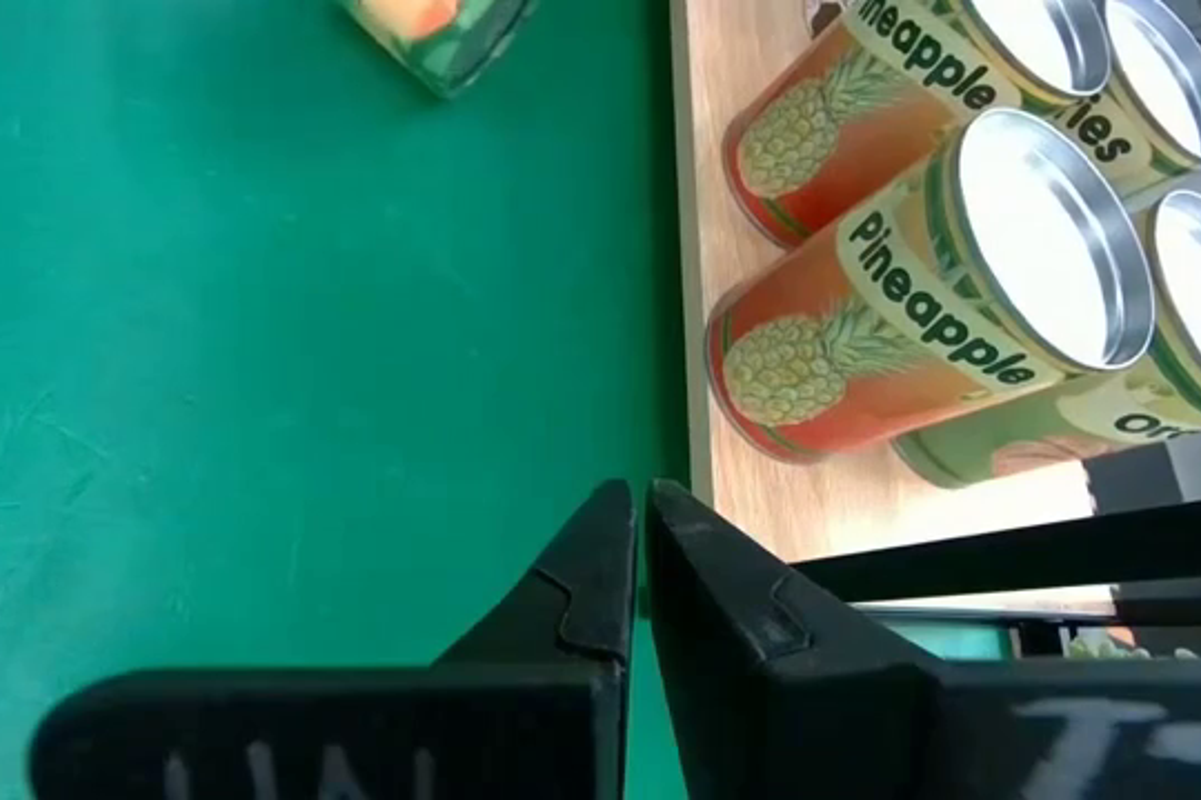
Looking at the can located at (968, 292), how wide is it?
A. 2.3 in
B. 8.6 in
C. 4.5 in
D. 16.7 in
A
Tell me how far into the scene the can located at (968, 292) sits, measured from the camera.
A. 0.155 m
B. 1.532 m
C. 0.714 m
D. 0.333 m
A
